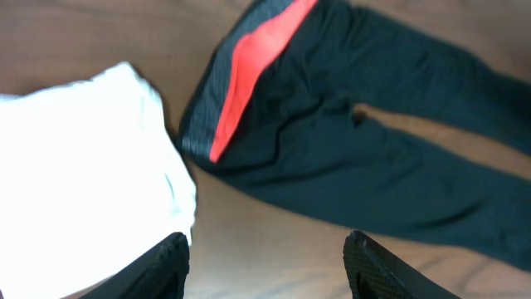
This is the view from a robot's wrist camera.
The distance from the fingertips to the black fabric at x=334, y=167 is thirty-one centimetres.
The separation between the fingertips and the white garment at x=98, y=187 measures twenty-five centimetres.
